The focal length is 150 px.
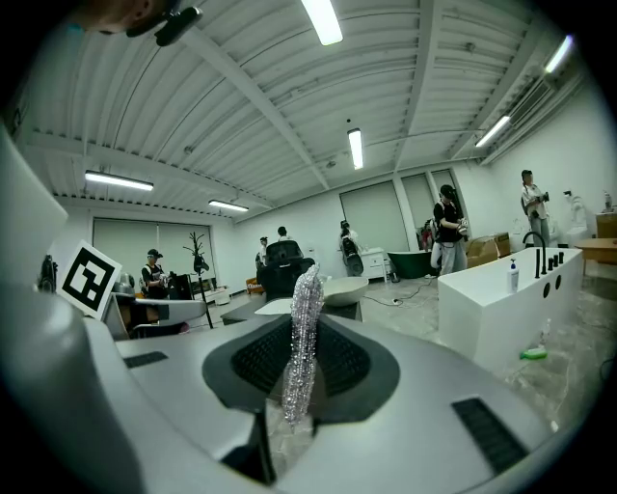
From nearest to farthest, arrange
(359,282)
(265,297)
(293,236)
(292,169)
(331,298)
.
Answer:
(331,298) < (359,282) < (265,297) < (292,169) < (293,236)

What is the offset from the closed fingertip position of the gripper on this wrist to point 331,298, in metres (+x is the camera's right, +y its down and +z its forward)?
(0.117, 0.203, 0.530)

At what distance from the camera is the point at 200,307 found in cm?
16.8

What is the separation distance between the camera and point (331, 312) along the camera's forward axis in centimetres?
63.6

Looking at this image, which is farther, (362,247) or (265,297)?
(362,247)

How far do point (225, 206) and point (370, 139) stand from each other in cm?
349.5

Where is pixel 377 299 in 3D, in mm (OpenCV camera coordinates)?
(1226, 988, 2294)

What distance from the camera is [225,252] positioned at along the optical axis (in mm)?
4643

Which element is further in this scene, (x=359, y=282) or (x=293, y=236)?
(x=293, y=236)

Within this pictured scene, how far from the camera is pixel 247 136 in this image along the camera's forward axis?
5.809 feet

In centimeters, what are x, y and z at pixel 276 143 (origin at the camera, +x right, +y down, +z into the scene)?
(-50.0, -161.8, 206.5)

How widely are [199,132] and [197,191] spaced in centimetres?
181.7

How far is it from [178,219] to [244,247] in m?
2.36

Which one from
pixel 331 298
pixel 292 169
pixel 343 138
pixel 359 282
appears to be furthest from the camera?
pixel 292 169

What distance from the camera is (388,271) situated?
324.0 cm

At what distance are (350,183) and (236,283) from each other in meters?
4.97

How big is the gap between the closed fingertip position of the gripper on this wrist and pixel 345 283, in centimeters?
83.4

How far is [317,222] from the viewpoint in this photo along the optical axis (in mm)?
4182

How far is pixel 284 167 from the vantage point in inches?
111.34

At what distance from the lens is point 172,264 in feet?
10.13

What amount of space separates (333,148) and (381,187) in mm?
1982

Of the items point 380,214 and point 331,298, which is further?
point 380,214

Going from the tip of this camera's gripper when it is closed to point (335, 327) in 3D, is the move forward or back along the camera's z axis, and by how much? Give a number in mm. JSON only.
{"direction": "back", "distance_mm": 28}

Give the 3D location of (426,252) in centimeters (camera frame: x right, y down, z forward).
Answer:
(248.2, 19.5, 251.8)

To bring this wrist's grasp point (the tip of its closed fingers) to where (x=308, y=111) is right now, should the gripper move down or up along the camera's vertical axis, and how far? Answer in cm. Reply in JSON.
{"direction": "up", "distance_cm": 181.2}

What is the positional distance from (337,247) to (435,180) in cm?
331.8

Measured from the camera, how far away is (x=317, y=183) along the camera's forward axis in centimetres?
390.3
